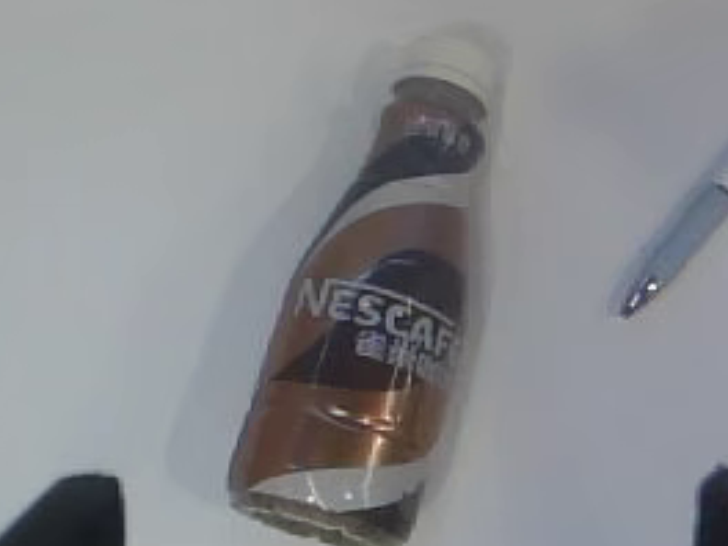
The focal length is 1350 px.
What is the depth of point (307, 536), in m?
0.420
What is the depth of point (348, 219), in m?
0.418
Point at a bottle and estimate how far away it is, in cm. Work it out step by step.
Position in the image: (340, 450)
Endpoints: (305, 258), (471, 311)
Size in pixels = √((471 − 305)² + (311 − 258)²) = 174 px
Real size ≈ 5.3 cm
Depth = focal length × real size ÷ size in pixels = 1350 × 5.3 ÷ 174 = 41.1 cm
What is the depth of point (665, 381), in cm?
44.8
